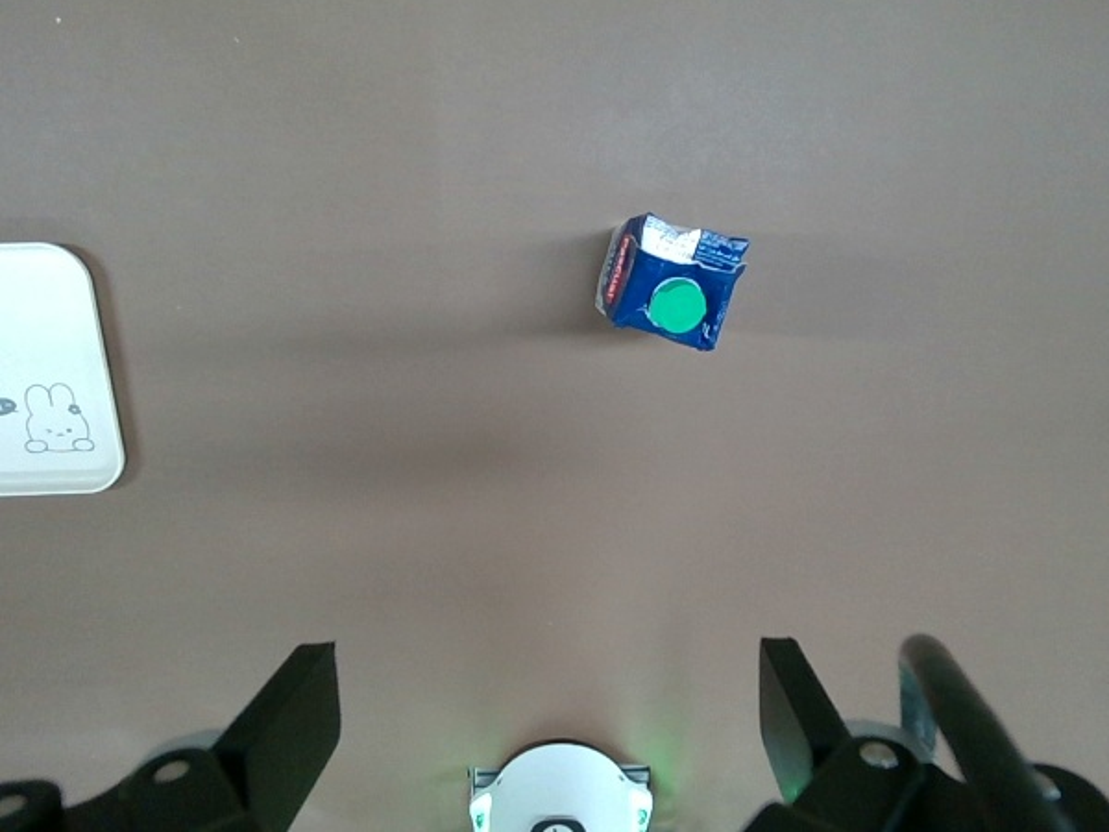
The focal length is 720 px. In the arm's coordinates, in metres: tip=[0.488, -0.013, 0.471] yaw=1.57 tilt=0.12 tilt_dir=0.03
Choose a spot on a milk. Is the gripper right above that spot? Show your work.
Milk: pixel (673, 289)
Spot straight below the gripper: (575, 332)
Offset right in the image ≈ 0.061 m
Offset up in the image ≈ 0.056 m
Image right, in the arm's axes = (cos(yaw), sin(yaw)) = (cos(1.57), sin(1.57)) = (0.001, 1.000)
Image up, in the arm's axes = (-sin(yaw), cos(yaw)) = (-1.000, 0.001)
Move = offset right · image right + offset up · image up = 0.061 · (0.001, 1.000) + 0.056 · (-1.000, 0.001) = (-0.056, 0.061) m
Target = tip + move = (0.488, -0.013) + (-0.056, 0.061) = (0.432, 0.048) m
Distance to move = √((-0.056)² + 0.061²) = 0.083 m
Lined up (within 0.02 m)? 0.083 ≥ 0.02, so no
